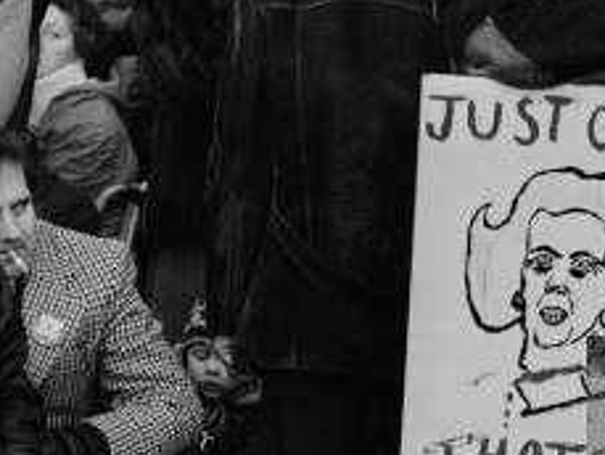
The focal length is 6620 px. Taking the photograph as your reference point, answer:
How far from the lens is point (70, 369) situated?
1341 cm

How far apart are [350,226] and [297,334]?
0.81 feet

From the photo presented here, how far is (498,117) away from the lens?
507 inches

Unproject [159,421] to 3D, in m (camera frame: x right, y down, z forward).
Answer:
(-0.29, 0.39, 13.34)

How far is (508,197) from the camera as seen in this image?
1296 cm

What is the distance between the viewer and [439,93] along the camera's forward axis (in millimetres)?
12865

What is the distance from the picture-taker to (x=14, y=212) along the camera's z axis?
13.1 meters

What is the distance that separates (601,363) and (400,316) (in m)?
0.88

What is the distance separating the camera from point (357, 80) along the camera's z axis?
13.6m

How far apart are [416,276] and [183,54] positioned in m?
2.86

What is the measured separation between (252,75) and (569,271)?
1.11 metres

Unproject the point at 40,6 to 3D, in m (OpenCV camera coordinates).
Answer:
(-0.60, -0.50, 15.15)

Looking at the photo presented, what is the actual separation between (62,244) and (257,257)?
0.49 meters

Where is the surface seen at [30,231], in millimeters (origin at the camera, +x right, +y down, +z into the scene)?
(-542, 8, 13210)

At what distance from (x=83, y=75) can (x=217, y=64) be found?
1991 millimetres

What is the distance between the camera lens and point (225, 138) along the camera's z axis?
13889mm

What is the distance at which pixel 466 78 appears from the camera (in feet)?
42.1

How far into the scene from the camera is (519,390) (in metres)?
13.0
